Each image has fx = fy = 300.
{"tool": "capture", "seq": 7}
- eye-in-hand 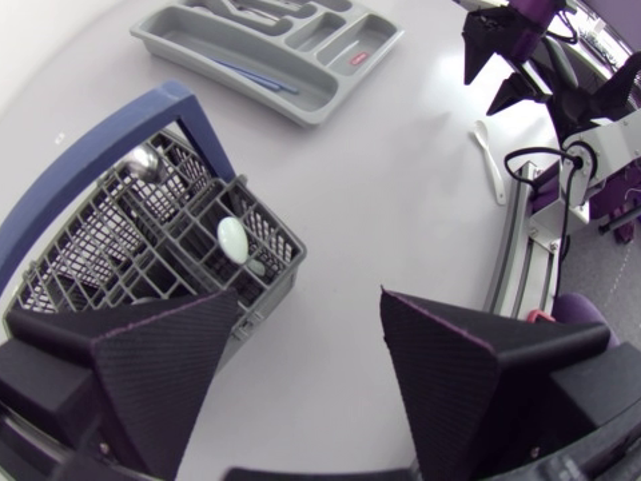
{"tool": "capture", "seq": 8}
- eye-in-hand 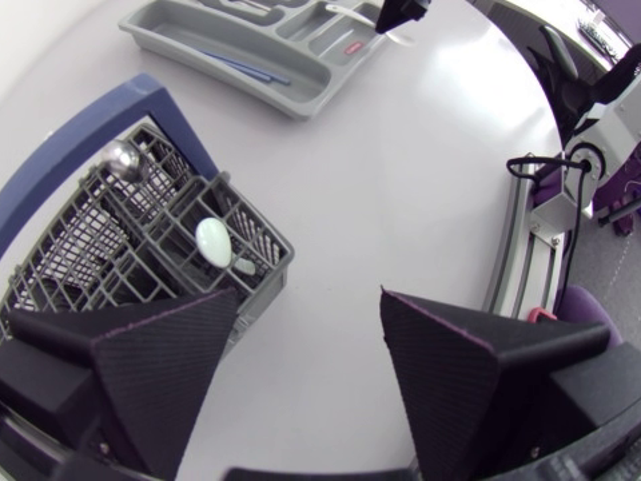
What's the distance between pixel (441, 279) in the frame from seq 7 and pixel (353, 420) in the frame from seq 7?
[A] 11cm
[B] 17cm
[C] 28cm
B
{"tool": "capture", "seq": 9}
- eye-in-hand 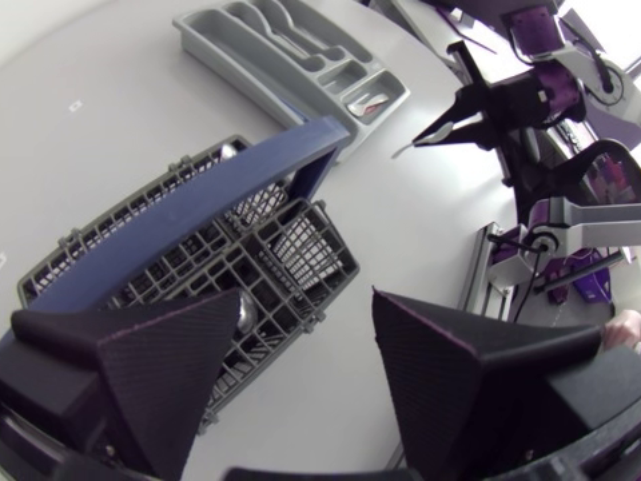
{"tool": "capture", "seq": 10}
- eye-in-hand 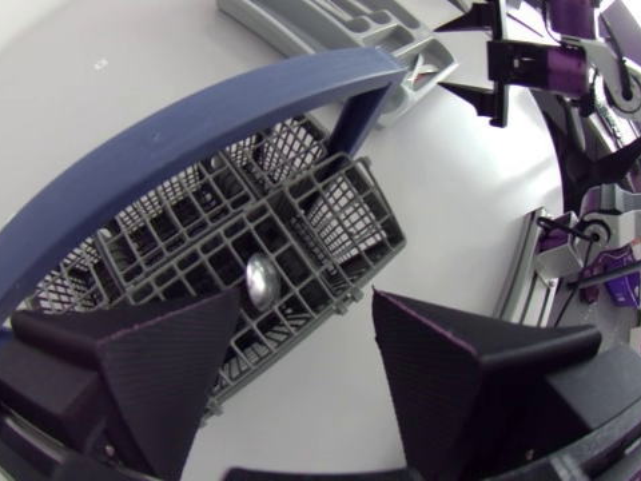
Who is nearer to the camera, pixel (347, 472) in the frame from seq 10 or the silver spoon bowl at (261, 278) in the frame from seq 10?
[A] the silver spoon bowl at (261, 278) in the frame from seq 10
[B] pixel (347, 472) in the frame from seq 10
A
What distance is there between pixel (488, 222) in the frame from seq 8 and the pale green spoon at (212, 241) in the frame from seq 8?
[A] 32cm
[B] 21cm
A
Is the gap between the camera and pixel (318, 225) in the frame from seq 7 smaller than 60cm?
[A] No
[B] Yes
B
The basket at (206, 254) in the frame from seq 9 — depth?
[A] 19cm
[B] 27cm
A
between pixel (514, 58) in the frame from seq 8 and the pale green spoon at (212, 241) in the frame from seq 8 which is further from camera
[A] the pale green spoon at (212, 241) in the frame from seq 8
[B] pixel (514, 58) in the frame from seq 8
B
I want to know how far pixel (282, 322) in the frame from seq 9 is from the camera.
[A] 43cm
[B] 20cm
B
